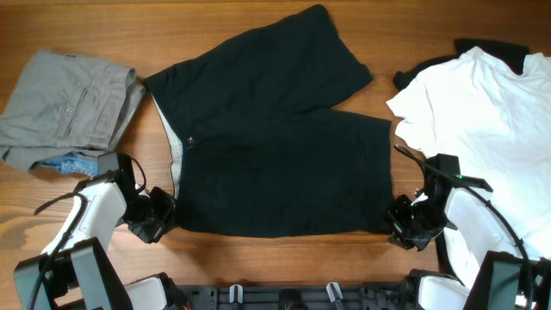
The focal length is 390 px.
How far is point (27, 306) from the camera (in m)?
0.423
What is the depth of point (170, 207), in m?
0.782
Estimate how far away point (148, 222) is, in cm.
75.6
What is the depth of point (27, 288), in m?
0.425
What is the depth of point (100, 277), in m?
0.432
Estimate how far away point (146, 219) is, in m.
0.746
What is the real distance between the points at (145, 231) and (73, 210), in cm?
24.8
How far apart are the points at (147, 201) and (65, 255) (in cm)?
30.2
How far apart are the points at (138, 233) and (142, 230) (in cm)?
1.1
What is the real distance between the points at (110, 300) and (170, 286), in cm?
28.8
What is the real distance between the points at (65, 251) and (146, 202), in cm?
29.6
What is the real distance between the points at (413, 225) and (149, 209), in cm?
50.5
